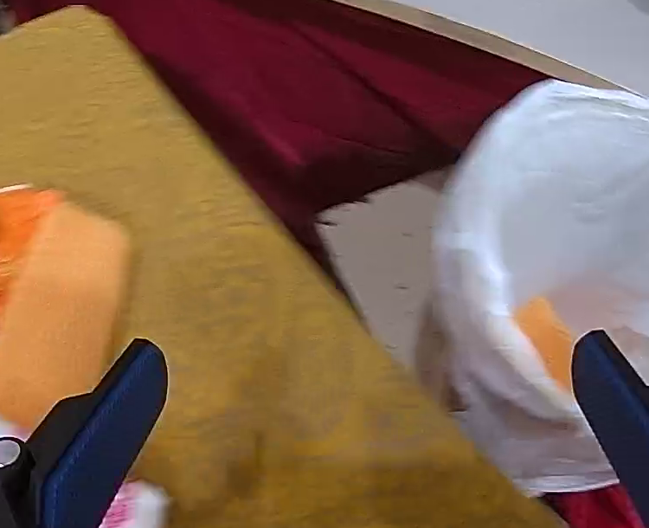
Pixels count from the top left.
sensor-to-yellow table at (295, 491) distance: 23.1 centimeters
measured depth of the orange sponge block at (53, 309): 23.1 centimeters
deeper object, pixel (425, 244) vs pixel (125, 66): pixel (425, 244)
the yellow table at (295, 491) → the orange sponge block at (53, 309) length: 14.0 centimeters
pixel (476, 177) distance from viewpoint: 28.6 centimeters
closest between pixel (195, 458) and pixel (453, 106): pixel (195, 458)
